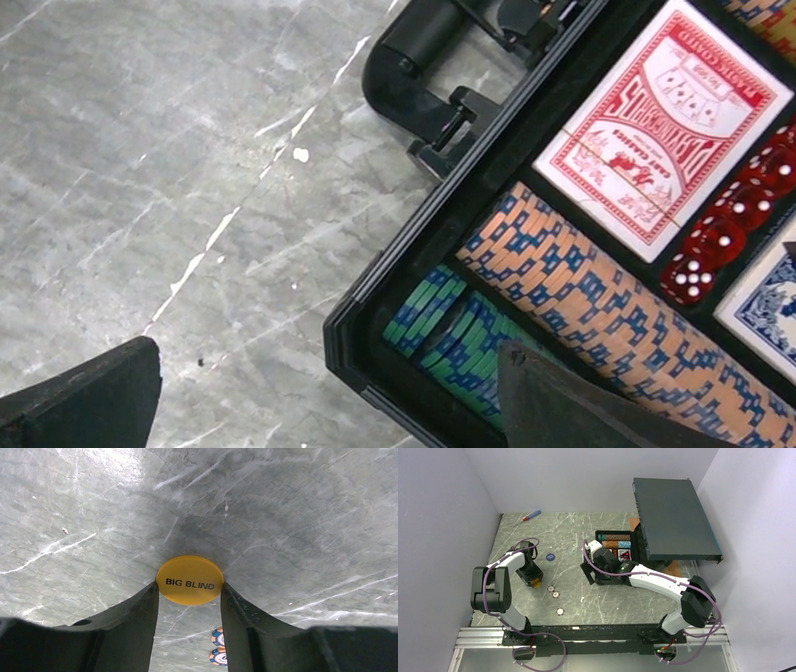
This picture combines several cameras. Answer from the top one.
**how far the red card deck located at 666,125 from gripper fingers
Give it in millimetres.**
182

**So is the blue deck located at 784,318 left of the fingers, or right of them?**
right

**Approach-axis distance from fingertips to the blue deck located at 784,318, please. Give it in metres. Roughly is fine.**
0.06

